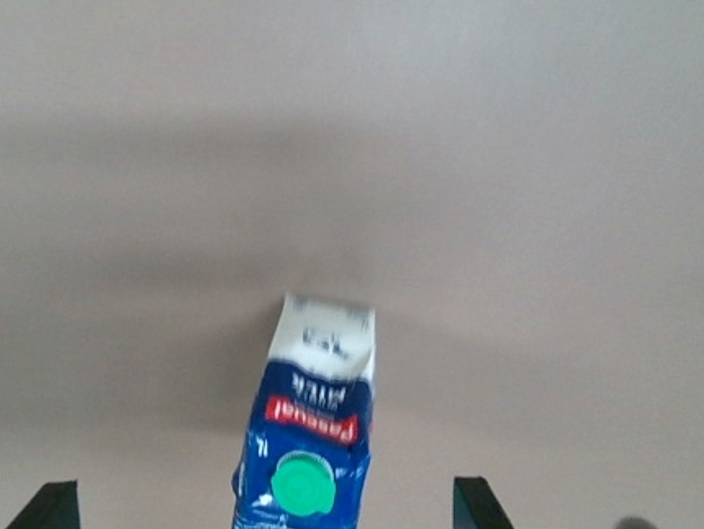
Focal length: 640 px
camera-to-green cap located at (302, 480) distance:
34.5 centimeters
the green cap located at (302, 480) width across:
3.4 centimeters
